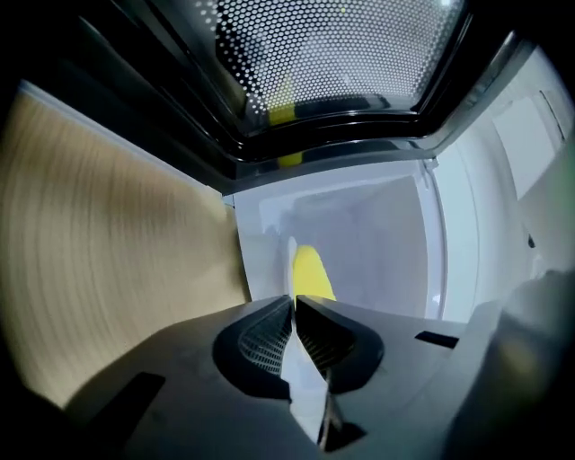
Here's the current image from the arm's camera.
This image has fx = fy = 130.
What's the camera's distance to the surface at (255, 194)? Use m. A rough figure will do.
That's 0.13 metres.

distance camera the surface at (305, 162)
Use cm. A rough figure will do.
Somewhere near 9 centimetres.

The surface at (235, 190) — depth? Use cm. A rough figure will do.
About 12 centimetres.

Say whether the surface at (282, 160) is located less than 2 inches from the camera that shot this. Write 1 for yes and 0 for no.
0

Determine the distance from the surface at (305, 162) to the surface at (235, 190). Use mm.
They're about 66 millimetres apart.

